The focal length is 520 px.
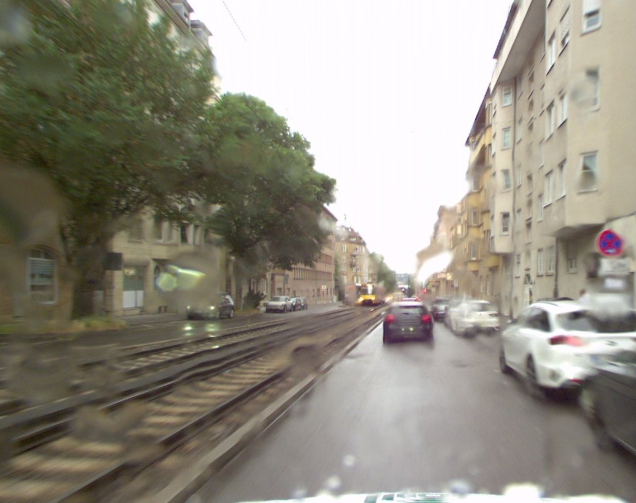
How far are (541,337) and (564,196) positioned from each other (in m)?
12.1

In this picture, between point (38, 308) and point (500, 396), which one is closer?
point (500, 396)

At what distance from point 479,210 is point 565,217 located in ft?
101

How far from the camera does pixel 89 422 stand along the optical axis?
22.6ft

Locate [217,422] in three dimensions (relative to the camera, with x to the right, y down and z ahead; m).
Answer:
(-1.26, 2.20, 6.82)

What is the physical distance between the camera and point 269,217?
1525 inches

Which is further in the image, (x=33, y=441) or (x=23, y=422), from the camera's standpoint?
(x=23, y=422)

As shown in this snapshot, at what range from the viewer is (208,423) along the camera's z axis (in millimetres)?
6761

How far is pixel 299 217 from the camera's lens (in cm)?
3867

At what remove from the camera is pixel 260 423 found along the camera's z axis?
612 centimetres

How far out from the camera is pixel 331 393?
27.5ft

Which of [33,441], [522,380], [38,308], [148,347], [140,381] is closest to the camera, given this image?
[33,441]

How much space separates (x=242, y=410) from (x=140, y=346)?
903cm

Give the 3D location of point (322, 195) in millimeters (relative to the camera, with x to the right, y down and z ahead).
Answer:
(627, -3946, 39265)

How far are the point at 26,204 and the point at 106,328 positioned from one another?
7.02m

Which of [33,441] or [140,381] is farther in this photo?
[140,381]

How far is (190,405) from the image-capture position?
842 cm

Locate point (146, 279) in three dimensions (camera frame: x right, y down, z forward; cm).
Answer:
(-1045, 185, 3461)

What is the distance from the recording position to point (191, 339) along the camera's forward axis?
18966mm

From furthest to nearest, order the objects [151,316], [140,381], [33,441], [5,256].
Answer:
[151,316] → [5,256] → [140,381] → [33,441]

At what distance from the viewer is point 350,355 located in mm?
13919

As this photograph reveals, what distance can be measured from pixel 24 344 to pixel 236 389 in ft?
34.9

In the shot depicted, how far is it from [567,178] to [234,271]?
37.0m
